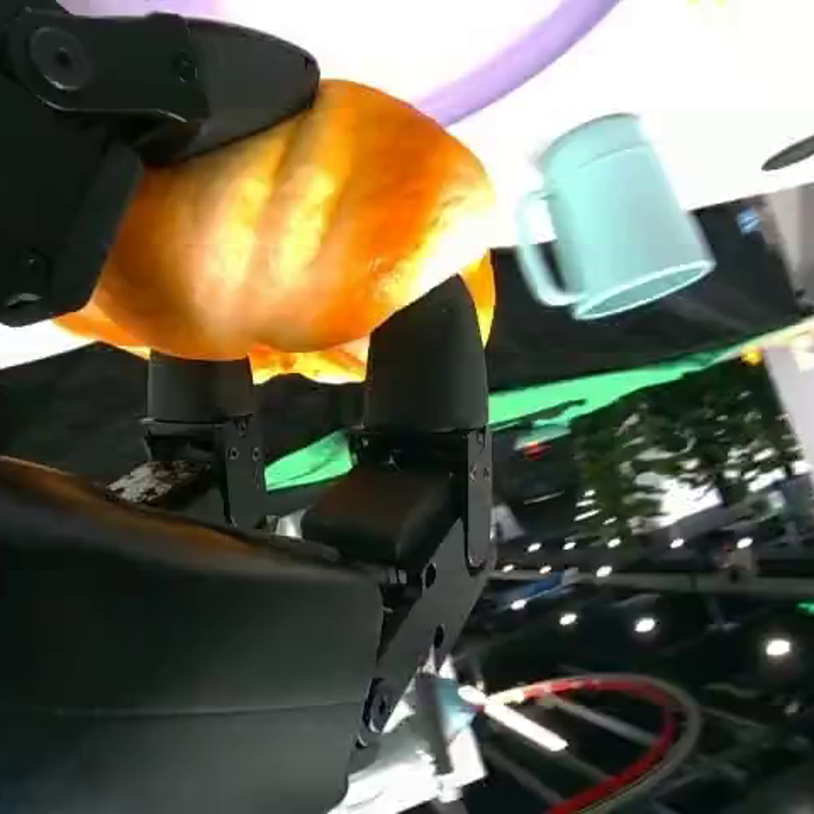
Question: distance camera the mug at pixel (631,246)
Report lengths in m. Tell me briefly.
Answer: The z-distance from the camera to the mug at pixel (631,246) is 0.343 m.

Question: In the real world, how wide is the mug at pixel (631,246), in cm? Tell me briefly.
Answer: Measured across, the mug at pixel (631,246) comes to 8.7 cm.

